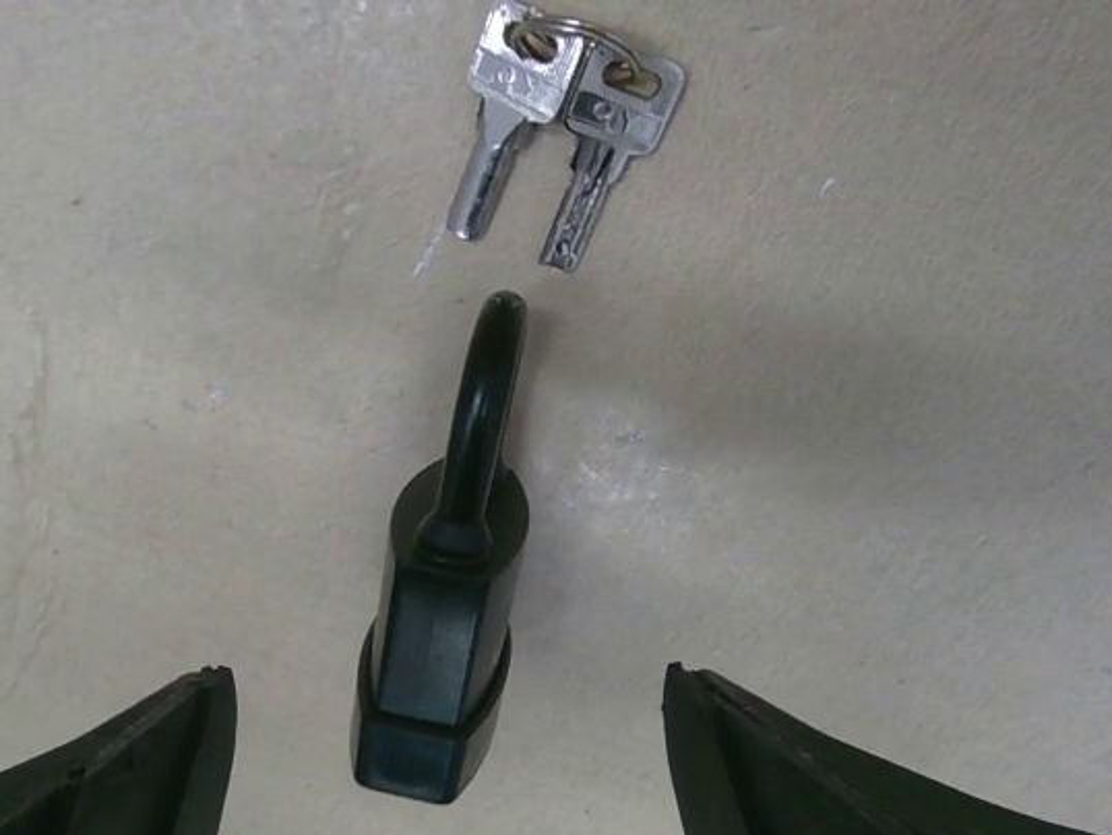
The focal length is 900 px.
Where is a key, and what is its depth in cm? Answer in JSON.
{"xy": [521, 83], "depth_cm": 15.6}
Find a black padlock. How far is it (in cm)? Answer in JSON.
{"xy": [437, 650], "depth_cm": 15.3}
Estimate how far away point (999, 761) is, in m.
0.21
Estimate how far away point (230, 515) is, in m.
0.21
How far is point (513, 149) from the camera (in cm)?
16.4
